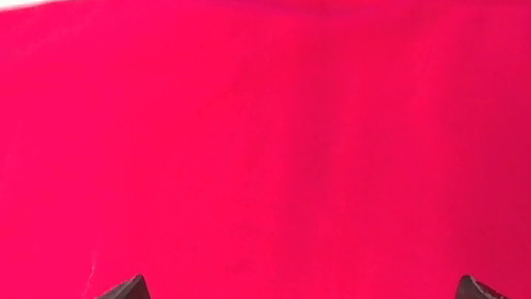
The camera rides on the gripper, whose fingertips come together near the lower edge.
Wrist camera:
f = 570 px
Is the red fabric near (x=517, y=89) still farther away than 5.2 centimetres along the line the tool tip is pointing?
Yes
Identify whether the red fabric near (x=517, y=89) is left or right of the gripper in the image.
right
